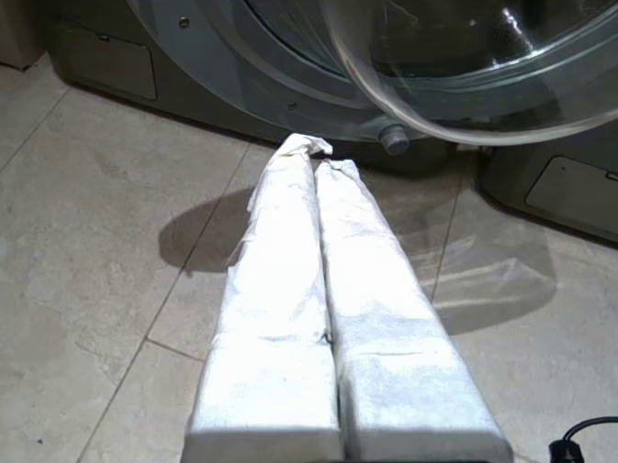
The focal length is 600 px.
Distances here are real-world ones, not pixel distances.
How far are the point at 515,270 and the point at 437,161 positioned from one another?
0.193 m

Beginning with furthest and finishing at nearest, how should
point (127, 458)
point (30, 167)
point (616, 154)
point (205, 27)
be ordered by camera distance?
point (30, 167) → point (616, 154) → point (127, 458) → point (205, 27)

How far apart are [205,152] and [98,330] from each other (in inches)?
12.83

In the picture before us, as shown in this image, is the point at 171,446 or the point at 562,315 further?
the point at 562,315

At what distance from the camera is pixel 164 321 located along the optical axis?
30.63 inches

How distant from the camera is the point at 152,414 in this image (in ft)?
2.334

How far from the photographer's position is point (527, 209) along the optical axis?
900 mm

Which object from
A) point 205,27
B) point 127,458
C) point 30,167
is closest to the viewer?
point 205,27

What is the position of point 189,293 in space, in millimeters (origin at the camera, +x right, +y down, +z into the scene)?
(-162, 83, 803)

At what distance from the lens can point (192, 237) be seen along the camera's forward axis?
849 millimetres

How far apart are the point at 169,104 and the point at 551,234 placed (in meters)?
0.612

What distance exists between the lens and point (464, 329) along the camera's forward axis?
0.819 m

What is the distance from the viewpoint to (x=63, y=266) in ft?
2.632

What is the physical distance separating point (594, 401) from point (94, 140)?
0.795 meters

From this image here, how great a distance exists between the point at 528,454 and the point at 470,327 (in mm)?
164

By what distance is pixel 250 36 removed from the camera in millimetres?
424

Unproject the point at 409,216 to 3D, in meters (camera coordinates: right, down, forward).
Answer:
(0.147, -0.023, 0.907)

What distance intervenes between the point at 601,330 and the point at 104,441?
2.147 feet

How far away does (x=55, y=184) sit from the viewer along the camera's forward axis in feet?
2.866

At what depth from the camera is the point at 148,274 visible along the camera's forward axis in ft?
2.662

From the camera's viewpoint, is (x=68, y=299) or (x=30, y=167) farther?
(x=30, y=167)

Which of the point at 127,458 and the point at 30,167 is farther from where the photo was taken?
the point at 30,167

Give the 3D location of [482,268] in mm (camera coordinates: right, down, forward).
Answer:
(242, 50, 871)
